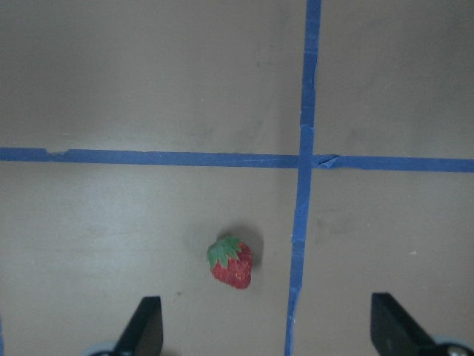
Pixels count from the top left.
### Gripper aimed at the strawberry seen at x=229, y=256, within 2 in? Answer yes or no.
Yes

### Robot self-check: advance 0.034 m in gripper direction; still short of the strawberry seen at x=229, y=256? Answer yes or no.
Yes

